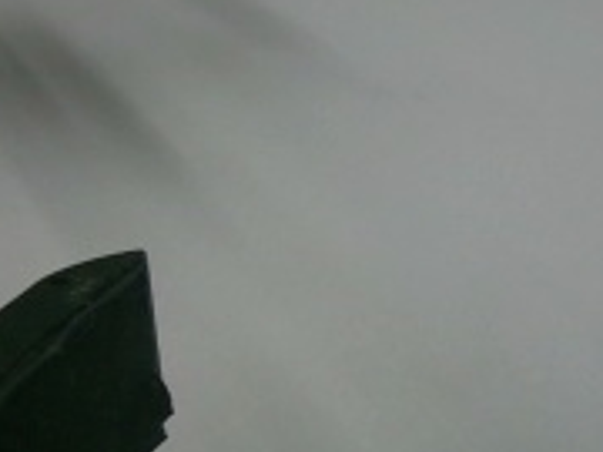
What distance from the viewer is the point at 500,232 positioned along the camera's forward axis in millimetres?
202

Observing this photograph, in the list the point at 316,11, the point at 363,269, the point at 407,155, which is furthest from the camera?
the point at 316,11

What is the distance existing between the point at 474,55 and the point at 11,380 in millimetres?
235

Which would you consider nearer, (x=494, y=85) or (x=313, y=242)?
(x=313, y=242)

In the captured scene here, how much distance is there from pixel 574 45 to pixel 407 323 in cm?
14.6

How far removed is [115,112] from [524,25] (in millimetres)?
156

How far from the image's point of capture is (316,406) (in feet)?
0.557

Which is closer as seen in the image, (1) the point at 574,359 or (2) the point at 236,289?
(1) the point at 574,359

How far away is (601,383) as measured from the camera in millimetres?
163

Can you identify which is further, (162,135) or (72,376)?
(162,135)

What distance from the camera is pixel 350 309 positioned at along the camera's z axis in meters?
0.188

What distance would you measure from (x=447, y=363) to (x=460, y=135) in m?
0.090

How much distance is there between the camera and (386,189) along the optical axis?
0.220 meters

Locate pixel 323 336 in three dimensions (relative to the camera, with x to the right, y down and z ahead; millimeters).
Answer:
(6, 28, 184)

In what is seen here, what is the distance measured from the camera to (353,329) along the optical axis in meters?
0.184

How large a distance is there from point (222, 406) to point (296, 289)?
3.7 cm

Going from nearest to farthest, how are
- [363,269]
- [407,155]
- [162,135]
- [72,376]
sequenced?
[72,376] → [363,269] → [407,155] → [162,135]

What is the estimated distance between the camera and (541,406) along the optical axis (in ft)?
0.528

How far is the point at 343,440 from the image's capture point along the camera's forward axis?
163mm

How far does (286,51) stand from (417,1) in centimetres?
6.2

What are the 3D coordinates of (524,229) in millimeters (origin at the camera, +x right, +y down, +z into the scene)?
(64, 1, 201)

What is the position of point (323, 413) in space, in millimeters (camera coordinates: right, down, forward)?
(5, 43, 169)

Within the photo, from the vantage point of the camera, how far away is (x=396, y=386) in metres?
0.170
